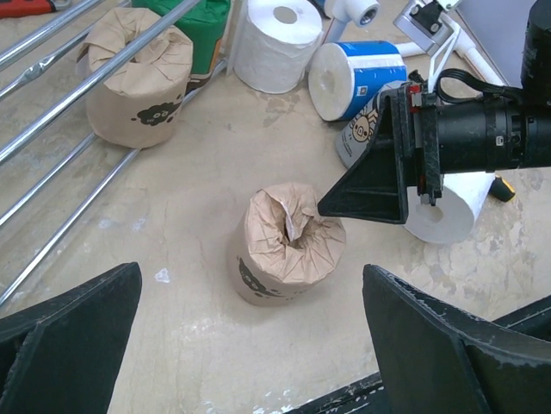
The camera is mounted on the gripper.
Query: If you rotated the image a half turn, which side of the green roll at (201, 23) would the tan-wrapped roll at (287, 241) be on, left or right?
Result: left
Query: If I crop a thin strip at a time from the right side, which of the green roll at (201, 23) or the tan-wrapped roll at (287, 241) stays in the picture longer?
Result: the green roll
